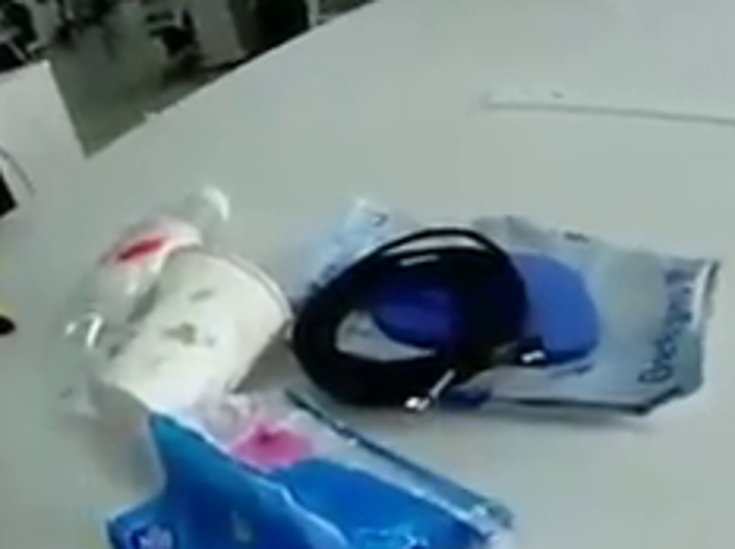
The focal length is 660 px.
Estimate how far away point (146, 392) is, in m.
0.25
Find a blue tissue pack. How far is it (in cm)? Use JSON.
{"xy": [317, 544], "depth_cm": 20.0}
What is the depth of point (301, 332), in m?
0.30
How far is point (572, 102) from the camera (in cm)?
53.8
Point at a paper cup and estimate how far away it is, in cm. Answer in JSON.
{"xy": [209, 317], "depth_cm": 27.8}
